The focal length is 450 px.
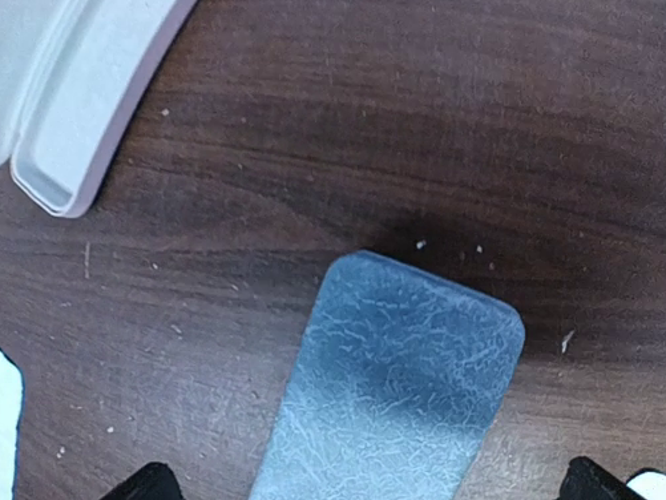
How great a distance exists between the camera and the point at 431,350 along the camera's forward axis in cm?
13.0

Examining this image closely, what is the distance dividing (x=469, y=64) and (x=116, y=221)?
17.3cm

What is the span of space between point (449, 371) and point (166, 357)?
0.13 m

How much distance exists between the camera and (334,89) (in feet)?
0.57

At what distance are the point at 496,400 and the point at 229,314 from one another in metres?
0.11

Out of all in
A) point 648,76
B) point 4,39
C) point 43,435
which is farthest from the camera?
point 43,435

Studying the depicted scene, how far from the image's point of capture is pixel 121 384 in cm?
20.1

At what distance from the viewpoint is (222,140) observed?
0.19 metres

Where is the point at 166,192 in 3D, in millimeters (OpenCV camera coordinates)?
(-75, -26, 194)

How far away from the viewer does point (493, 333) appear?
126mm

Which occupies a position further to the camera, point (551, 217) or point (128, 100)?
point (128, 100)

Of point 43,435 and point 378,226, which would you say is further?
point 43,435

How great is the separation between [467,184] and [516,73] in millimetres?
49

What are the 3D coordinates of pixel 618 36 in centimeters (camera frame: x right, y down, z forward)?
(11.5, -8.8, 14.4)

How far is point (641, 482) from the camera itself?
0.14m

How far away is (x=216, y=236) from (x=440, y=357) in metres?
0.11

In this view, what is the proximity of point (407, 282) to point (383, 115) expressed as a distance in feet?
0.23

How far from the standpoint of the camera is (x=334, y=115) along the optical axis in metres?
0.17

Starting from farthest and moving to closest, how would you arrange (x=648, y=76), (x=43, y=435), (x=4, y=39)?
1. (x=43, y=435)
2. (x=4, y=39)
3. (x=648, y=76)

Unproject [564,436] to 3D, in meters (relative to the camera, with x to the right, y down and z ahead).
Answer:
(0.089, 0.073, 0.149)

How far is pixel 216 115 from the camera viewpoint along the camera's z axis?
18.8 centimetres

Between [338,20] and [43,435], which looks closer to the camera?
[338,20]

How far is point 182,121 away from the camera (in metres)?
0.19
